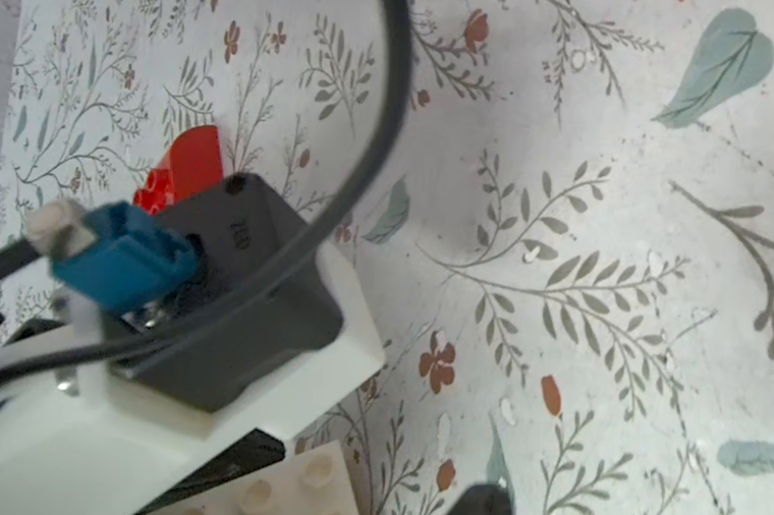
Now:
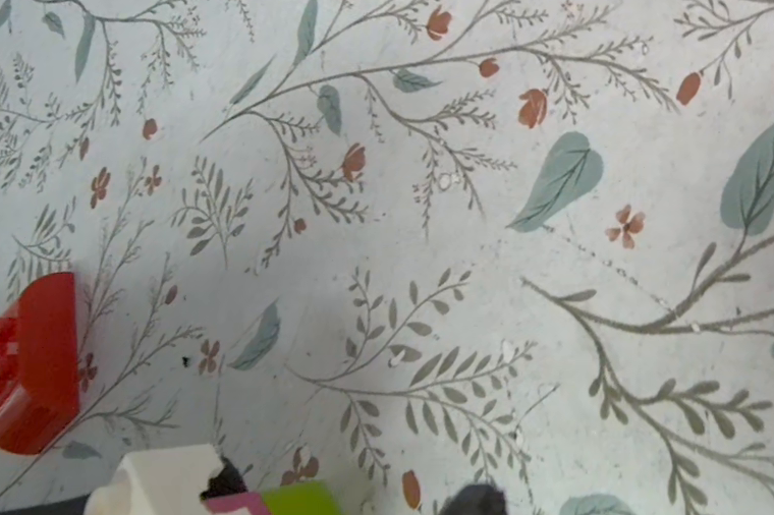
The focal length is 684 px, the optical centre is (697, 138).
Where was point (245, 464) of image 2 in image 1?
[384, 339]
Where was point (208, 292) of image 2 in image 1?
[338, 160]
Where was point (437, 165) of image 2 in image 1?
[569, 40]
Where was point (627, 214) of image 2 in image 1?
out of view
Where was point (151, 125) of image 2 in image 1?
out of view
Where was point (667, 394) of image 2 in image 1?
out of view
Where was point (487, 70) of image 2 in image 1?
out of view
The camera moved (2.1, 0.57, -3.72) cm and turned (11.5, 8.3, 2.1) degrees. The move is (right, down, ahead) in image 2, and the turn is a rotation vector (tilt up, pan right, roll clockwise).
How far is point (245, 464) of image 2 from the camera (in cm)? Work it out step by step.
In image 1: (384, 339)
Lens distortion: small, but non-square pixels can throw off triangulation
Estimated depth ≈ 22.6 cm
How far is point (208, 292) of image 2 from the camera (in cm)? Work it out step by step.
In image 1: (338, 160)
Lens distortion: small, but non-square pixels can throw off triangulation
Estimated depth ≈ 25.8 cm
